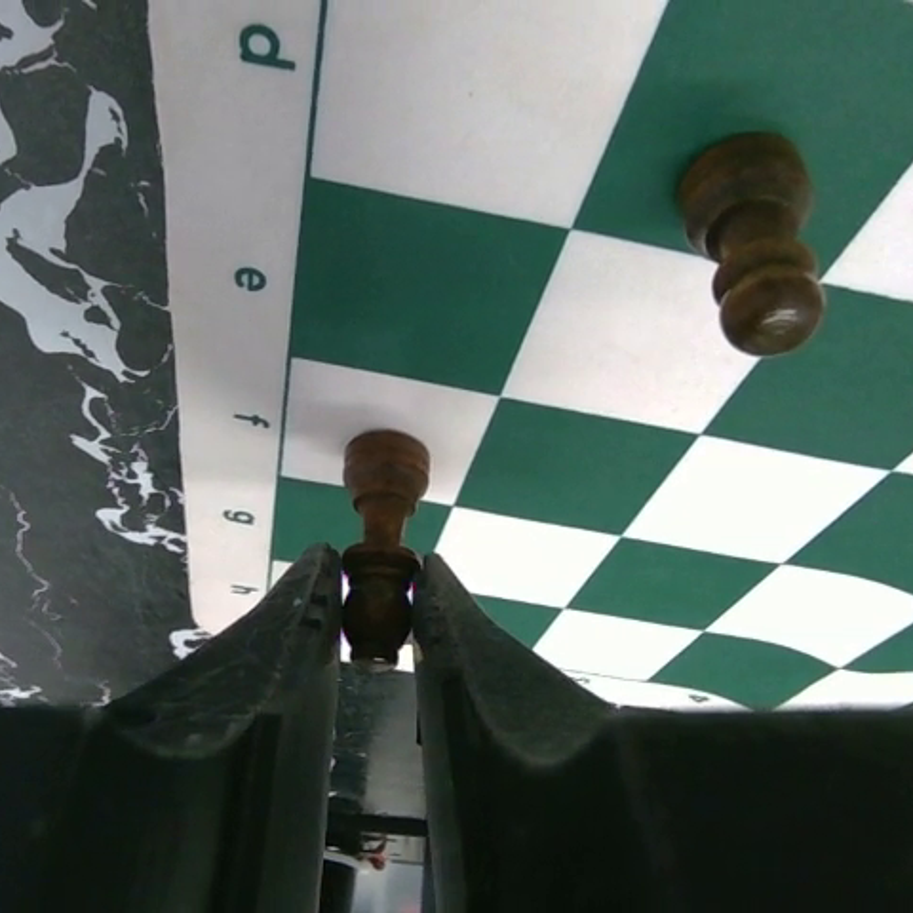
i need the depth for the board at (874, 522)
Report lengths in inches.

6.4 inches

How far must the arm move sideways so the gripper is aligned with the board? Report lengths in inches.

3.9 inches to the right

